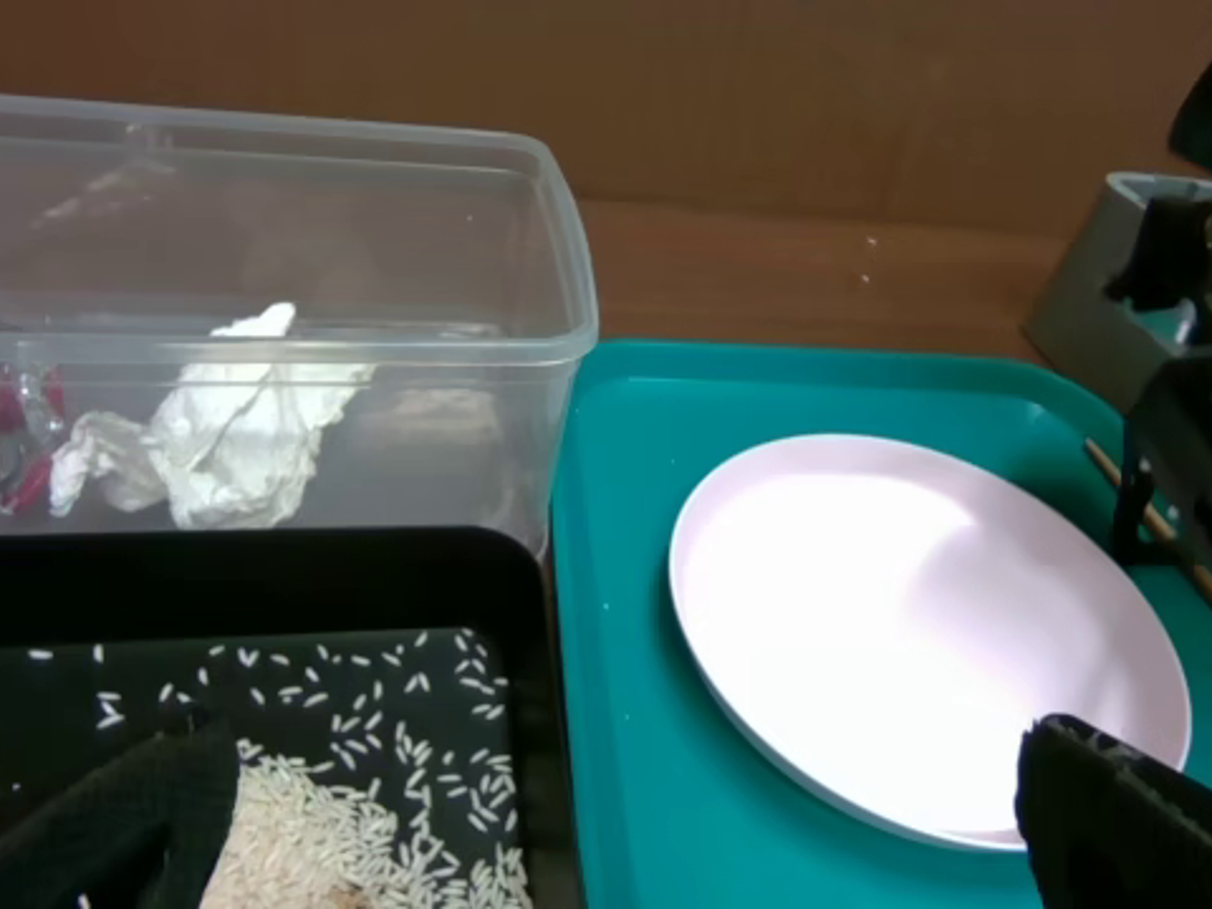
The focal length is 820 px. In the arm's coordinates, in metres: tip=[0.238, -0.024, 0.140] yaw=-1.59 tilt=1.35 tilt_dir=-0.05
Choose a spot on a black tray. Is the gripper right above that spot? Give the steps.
Black tray: pixel (77, 662)
Where the gripper would land: below the image
Gap right in the image ≈ -0.153 m
Gap up in the image ≈ 0.105 m
Image right, in the arm's axes = (cos(yaw), sin(yaw)) = (cos(-1.59), sin(-1.59)) = (-0.019, -1.000)
Image up, in the arm's axes = (-sin(yaw), cos(yaw)) = (1.000, -0.019)
Move = gap right × image right + gap up × image up = -0.153 × (-0.019, -1.000) + 0.105 × (1.000, -0.019) = (0.108, 0.151) m
Target = tip + move = (0.238, -0.024) + (0.108, 0.151) = (0.346, 0.127) m
Distance to move = √(0.108² + 0.151²) = 0.186 m
Lined up (within 0.02 m)? 0.186 ≥ 0.02, so no
